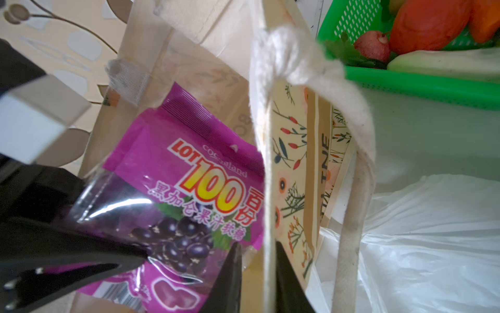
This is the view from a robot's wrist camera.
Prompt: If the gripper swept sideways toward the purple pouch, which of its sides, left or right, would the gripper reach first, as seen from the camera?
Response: Right

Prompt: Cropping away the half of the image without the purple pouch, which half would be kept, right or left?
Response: Left

